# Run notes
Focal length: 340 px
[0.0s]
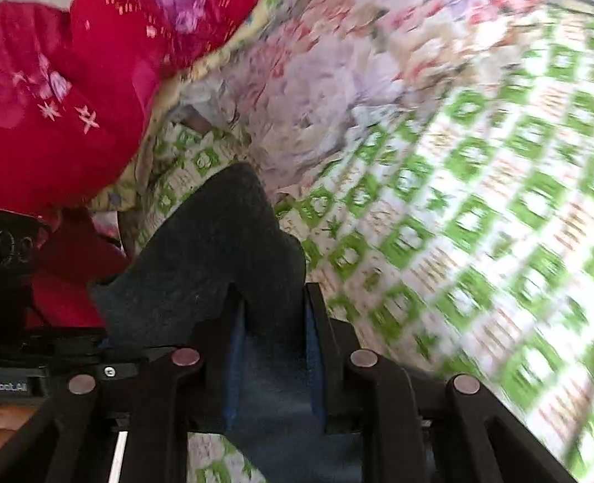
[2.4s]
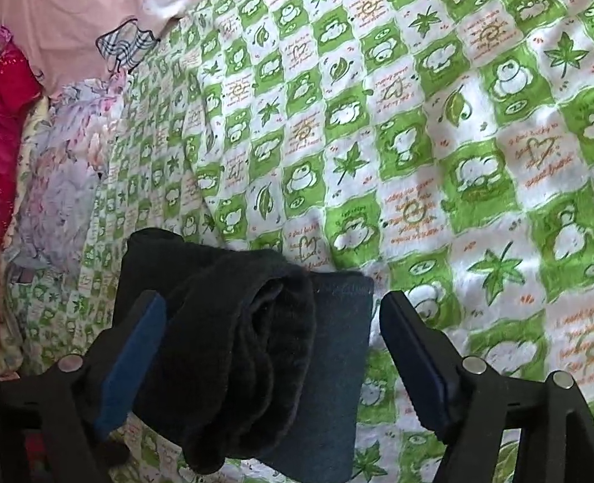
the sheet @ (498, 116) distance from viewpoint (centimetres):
15.7
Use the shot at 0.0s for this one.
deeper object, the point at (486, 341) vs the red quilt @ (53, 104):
red quilt @ (53, 104)
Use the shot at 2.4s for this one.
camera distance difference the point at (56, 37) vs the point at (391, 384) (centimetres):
27.2
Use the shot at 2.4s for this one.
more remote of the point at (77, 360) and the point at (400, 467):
point at (400, 467)
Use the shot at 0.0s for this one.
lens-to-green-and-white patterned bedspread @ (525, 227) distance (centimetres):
22.1
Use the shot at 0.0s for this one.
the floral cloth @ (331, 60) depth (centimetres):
35.1
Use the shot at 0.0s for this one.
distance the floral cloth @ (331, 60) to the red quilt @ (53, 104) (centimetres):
35.2
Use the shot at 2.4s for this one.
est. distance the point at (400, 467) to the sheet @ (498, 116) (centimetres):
19.6
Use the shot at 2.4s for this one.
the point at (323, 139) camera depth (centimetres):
24.7
